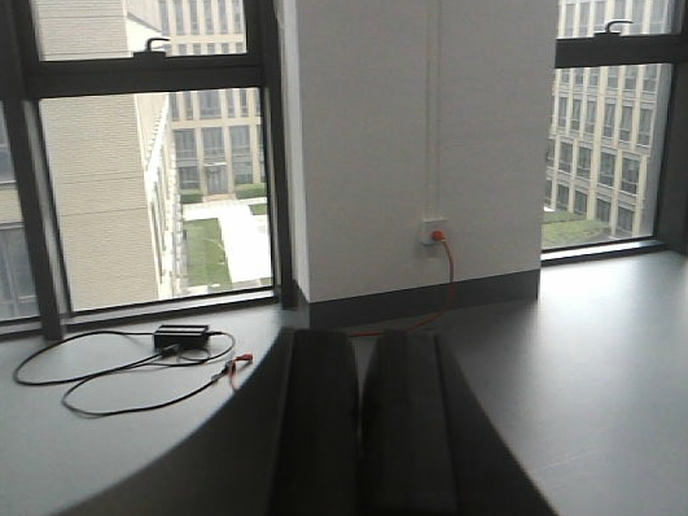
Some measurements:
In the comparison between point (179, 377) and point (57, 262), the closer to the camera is point (179, 377).
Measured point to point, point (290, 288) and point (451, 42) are 3 feet apart.
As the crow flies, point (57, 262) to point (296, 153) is 3 feet.
